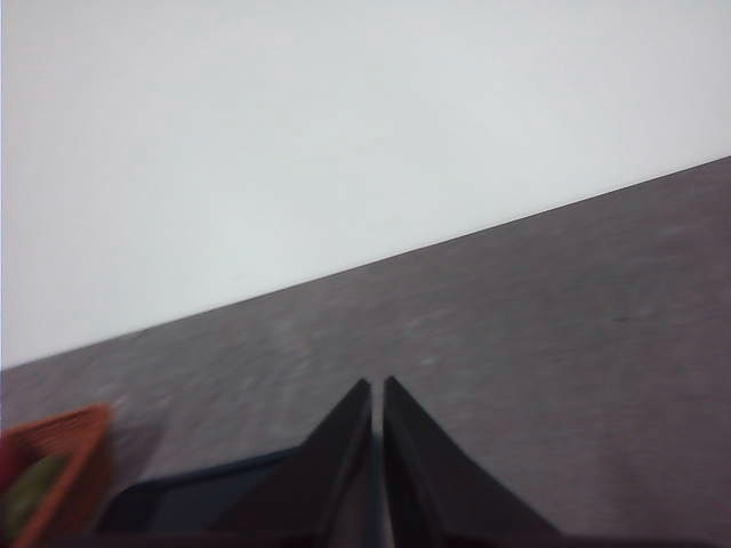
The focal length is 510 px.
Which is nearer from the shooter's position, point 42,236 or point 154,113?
point 154,113

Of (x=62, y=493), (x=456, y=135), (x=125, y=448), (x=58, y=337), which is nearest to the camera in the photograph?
(x=62, y=493)

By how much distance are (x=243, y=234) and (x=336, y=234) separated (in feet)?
0.46

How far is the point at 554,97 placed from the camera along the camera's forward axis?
2.149 feet

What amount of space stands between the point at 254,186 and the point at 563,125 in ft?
1.40

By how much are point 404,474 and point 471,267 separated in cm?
58.2

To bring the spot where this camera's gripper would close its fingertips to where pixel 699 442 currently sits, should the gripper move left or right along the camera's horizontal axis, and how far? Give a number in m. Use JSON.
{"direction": "right", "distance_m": 0.215}

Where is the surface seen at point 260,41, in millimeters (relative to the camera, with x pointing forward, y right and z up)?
(648, -142, 290)

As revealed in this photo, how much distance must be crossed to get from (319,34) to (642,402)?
1.767 ft

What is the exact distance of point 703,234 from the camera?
1.807 feet

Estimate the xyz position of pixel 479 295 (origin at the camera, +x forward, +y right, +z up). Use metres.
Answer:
(0.593, 0.120, -0.026)

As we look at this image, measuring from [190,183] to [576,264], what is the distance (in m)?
0.53

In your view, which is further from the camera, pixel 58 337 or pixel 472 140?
pixel 58 337

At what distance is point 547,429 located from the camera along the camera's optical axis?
1.299ft

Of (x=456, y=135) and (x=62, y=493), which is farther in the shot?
(x=456, y=135)

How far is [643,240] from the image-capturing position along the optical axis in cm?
58.0

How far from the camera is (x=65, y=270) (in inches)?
32.06

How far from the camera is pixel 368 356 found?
0.56 metres

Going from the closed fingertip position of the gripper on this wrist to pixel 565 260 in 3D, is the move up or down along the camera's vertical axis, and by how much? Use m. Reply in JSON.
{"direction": "up", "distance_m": 0.043}

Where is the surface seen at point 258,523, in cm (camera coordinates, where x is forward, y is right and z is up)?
(6.8, -1.5, -3.3)

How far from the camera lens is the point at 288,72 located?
662mm

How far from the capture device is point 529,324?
51.5 cm

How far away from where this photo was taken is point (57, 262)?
31.84 inches

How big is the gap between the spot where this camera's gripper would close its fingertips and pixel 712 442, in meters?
0.32

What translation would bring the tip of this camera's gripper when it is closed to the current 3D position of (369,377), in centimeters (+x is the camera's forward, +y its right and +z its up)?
(40.5, -0.6, -7.8)

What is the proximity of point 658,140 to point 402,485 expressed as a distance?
2.340 ft

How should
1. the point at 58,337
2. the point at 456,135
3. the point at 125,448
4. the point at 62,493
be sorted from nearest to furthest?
the point at 62,493 → the point at 125,448 → the point at 456,135 → the point at 58,337
